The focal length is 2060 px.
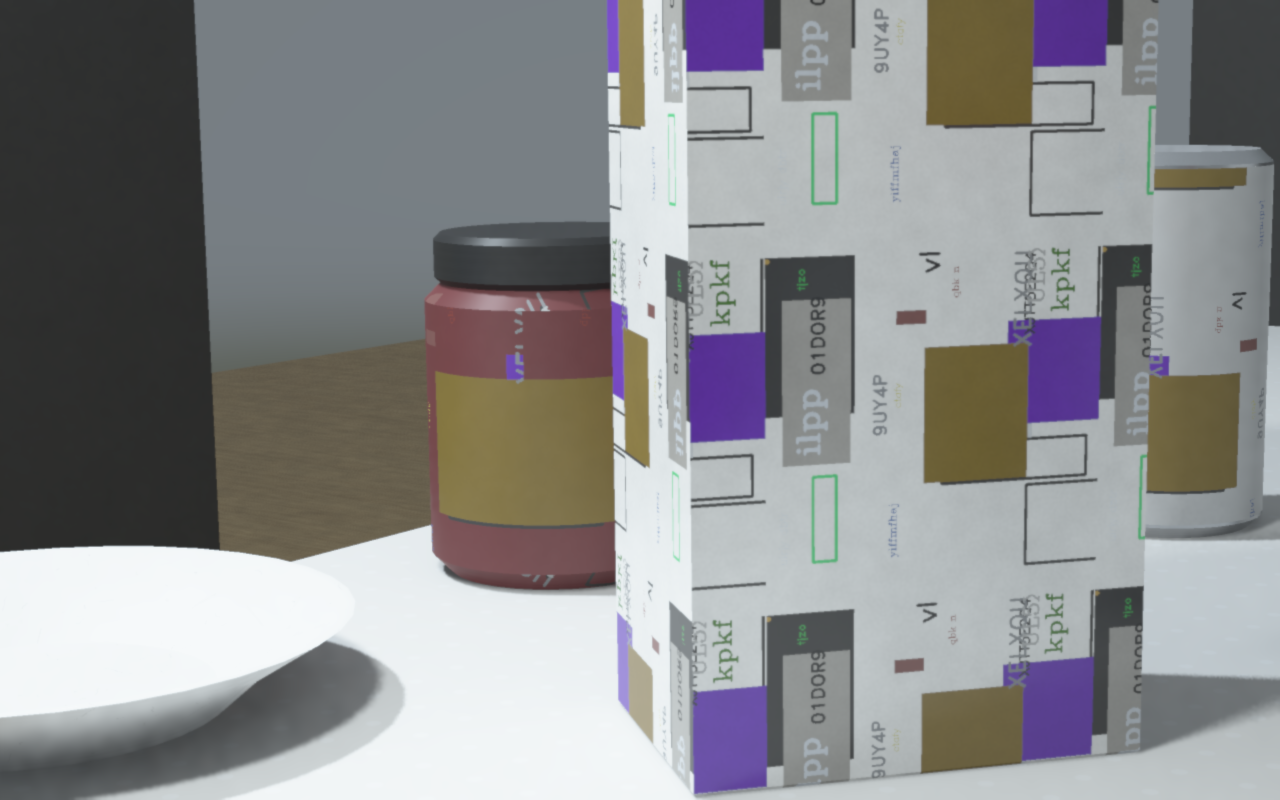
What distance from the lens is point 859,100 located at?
413mm

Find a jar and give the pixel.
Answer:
(522, 404)

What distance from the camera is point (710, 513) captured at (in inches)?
16.47

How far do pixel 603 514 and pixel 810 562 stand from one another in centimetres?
17.5

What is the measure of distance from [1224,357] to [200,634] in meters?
0.325

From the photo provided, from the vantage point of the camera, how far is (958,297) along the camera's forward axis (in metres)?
0.424

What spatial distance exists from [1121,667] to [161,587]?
0.836 feet

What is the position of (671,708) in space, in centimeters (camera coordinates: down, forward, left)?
(6.6, 44.1, -0.7)

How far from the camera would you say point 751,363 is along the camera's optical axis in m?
0.416

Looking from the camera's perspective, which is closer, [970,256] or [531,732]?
[970,256]

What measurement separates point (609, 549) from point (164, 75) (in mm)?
1227

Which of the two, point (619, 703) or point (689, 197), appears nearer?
point (689, 197)

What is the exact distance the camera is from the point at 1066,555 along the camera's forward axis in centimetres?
43.9

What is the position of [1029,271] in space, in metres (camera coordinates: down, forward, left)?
(-0.027, 0.427, -0.081)

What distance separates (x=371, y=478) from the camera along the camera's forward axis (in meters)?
4.415

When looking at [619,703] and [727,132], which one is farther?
[619,703]

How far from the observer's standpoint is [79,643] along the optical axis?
0.536 meters

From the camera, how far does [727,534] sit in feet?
1.378
